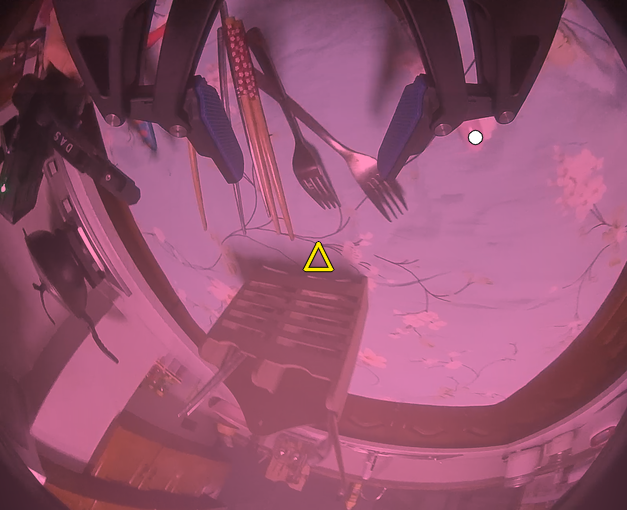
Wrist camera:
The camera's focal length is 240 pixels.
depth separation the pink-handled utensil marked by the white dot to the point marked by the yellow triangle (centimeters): 12
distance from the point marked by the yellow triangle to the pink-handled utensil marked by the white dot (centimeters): 19
